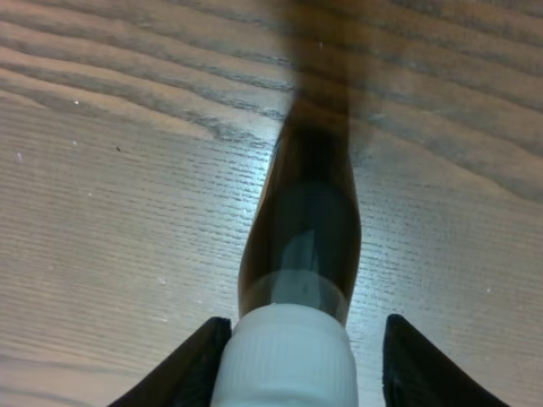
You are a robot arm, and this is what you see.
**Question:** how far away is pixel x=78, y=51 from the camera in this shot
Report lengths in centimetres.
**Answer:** 15 centimetres

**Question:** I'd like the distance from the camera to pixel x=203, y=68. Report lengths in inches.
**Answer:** 6 inches

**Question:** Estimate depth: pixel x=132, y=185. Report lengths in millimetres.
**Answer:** 183 millimetres

